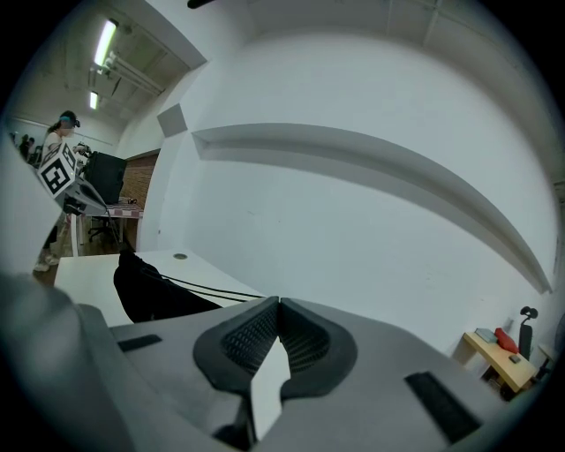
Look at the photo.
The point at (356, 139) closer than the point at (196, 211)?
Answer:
yes
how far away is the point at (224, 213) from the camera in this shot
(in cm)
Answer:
Its depth is about 77.0 centimetres.
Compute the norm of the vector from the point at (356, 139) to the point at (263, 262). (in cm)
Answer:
About 73.7 centimetres apart.
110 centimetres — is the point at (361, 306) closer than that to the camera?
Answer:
yes
